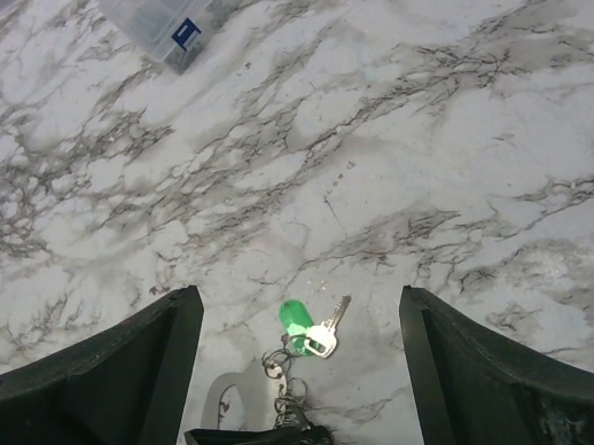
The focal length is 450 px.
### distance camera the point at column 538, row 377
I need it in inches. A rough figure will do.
3 in.

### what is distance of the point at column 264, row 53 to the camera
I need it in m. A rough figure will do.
0.46 m.

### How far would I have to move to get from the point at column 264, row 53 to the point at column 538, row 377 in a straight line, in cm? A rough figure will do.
44 cm.

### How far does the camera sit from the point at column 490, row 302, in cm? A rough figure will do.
31 cm.

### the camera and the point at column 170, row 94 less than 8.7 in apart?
No.

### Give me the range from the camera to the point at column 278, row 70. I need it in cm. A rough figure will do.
45 cm.

